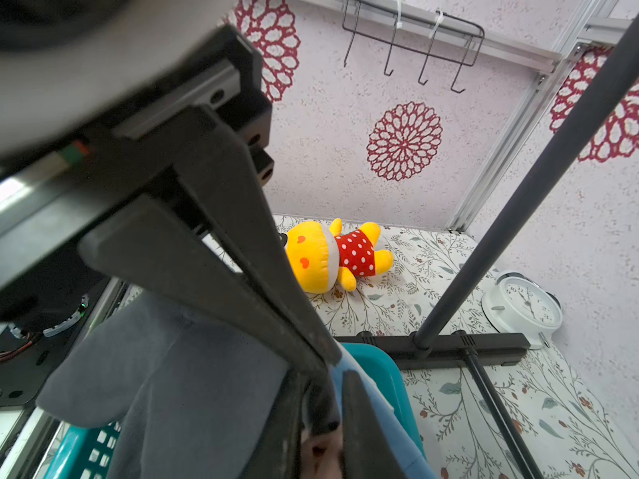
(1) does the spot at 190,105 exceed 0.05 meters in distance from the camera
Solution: Yes
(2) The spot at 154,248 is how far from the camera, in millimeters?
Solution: That's 67 millimeters.
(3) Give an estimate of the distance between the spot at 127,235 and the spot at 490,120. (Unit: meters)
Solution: Around 0.705 meters, point to point.
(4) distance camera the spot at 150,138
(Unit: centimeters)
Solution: Approximately 7.2 centimeters.
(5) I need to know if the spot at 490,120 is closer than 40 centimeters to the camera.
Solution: No
